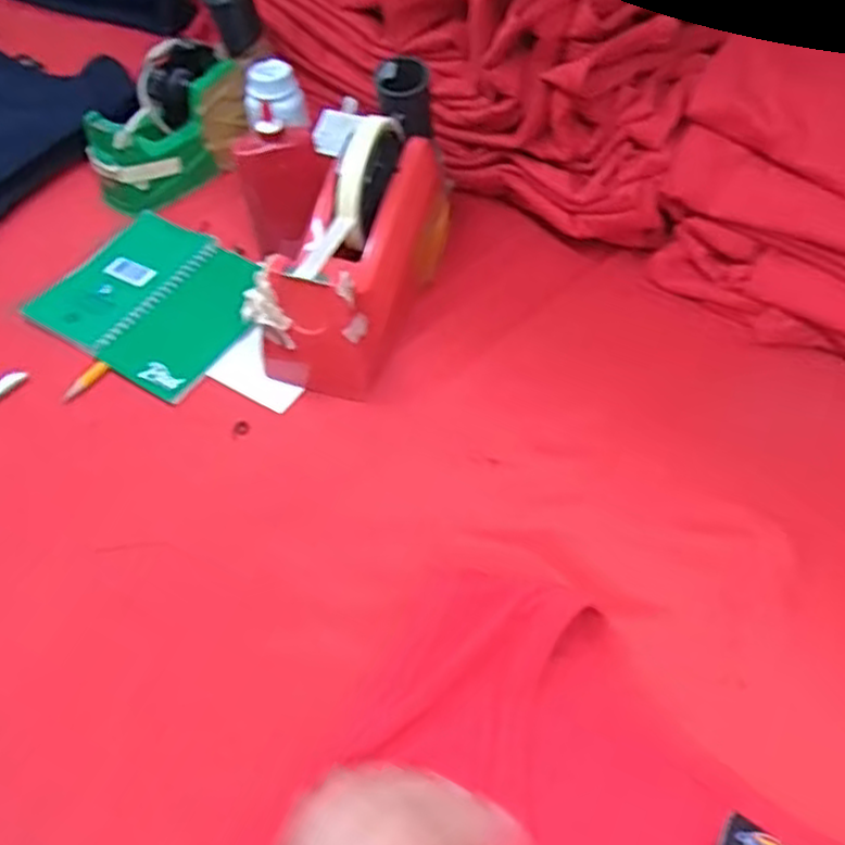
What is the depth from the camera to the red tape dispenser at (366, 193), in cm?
55.6
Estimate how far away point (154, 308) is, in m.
0.592
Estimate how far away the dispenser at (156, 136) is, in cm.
66.8
